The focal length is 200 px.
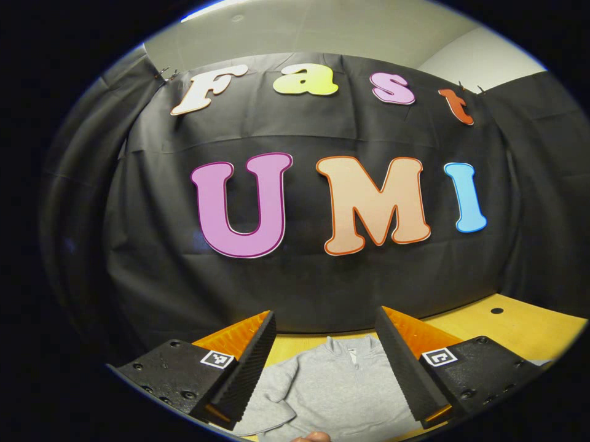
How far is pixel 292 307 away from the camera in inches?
21.55

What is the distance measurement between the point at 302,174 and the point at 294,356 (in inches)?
23.17

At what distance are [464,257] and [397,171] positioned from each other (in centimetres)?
41.2

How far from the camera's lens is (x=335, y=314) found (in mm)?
526

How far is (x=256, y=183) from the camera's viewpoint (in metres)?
0.548

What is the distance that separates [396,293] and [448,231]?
0.920 ft

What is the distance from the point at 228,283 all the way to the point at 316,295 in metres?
0.267

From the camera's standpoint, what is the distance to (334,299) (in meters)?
0.529

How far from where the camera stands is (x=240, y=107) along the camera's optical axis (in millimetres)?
568

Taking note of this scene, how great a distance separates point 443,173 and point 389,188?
0.234 m

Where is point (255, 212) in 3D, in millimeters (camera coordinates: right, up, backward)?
(-111, 28, -548)

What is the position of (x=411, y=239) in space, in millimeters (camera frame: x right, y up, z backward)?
(337, -60, -498)

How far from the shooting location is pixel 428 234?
19.47 inches

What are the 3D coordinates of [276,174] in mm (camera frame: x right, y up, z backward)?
(-53, 149, -535)

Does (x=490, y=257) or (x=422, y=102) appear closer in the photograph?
(x=490, y=257)

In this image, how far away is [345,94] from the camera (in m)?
0.564

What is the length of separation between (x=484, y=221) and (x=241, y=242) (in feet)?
2.799

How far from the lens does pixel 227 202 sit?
1.803 ft

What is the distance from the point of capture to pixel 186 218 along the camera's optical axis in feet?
1.806
